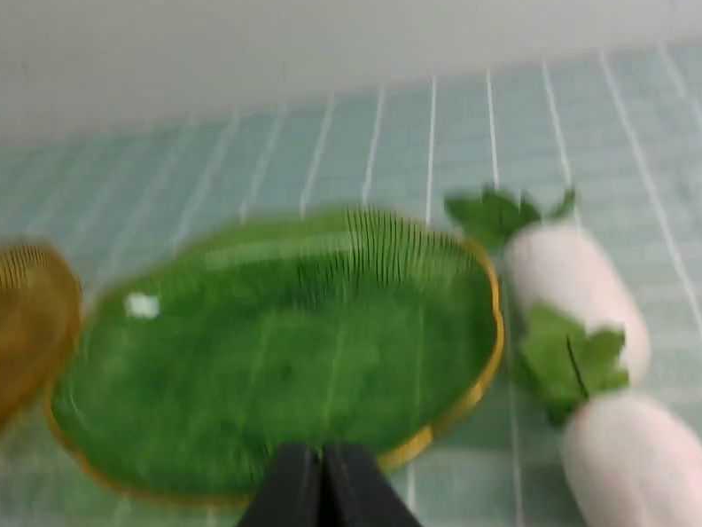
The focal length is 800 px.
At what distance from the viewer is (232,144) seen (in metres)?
0.652

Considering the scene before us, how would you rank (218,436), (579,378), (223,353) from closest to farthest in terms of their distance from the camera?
1. (579,378)
2. (218,436)
3. (223,353)

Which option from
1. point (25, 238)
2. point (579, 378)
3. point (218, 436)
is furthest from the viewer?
point (25, 238)

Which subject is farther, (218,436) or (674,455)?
(218,436)

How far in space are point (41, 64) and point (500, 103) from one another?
0.431 meters

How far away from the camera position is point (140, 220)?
59.1cm

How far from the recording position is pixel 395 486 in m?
0.359

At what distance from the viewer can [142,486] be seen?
0.333 meters

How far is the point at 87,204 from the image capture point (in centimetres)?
62.4

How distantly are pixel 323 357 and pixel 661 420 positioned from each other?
0.594 feet

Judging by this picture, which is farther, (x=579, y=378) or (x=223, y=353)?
(x=223, y=353)

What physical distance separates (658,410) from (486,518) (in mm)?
83

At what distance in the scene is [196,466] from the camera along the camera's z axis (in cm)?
36.6

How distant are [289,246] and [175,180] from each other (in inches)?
6.96

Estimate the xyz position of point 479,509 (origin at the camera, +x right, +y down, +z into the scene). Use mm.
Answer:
(54, 105, 344)

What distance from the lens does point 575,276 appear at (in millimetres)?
376

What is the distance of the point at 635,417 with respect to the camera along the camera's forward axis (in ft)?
1.014

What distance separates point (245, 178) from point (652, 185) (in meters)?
0.282

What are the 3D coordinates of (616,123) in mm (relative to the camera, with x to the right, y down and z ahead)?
(179, -94, 566)

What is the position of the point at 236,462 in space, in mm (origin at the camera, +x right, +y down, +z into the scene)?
(-53, 93, 369)

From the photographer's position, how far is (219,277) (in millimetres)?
490

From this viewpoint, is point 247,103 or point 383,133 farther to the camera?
point 247,103

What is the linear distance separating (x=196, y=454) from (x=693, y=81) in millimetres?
436
